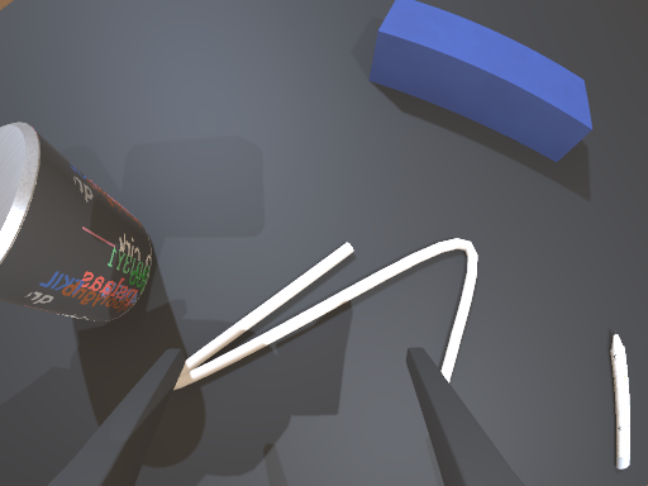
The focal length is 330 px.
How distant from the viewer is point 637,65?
0.288 metres

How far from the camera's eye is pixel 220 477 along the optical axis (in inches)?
5.78

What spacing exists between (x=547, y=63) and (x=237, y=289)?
27.4 cm

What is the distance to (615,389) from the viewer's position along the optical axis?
157mm

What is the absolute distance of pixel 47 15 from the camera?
0.947 ft

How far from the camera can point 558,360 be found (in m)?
0.169

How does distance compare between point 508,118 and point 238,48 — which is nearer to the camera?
point 508,118

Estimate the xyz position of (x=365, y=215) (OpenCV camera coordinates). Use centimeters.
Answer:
(2.5, -1.6, 19.6)

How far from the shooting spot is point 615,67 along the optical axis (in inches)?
10.77

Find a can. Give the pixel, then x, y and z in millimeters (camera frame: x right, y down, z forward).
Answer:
(63, 236), at (-102, -3, 102)

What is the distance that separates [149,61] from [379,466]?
0.353m

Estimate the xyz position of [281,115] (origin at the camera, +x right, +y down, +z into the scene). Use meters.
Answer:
(-0.030, -0.089, 0.217)

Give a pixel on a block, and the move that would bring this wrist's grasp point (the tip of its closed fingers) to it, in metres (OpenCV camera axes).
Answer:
[481,77], offset (0.116, -0.150, 0.075)

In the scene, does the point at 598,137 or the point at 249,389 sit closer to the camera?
the point at 249,389

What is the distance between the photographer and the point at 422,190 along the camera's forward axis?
202 mm

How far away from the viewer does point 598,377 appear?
0.539 feet

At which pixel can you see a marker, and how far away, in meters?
(622, 403), 0.149 meters

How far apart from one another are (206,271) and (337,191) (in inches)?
3.60

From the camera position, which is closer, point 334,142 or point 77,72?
point 334,142

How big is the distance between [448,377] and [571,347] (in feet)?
0.327
